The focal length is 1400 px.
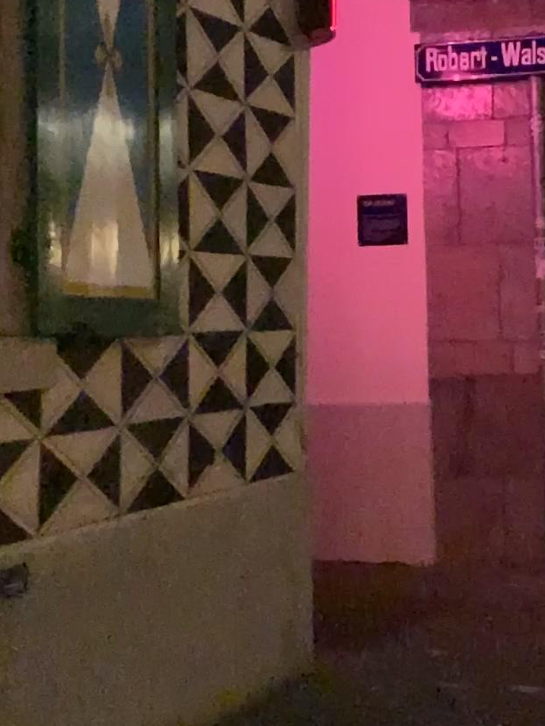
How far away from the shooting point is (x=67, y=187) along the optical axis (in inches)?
151

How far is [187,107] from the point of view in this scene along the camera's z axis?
441 cm

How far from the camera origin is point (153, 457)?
433cm

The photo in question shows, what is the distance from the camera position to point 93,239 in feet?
12.9

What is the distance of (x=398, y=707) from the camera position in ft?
15.4

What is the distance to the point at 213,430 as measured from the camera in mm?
4677

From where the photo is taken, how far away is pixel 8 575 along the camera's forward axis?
12.2 feet

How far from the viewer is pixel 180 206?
4383 millimetres
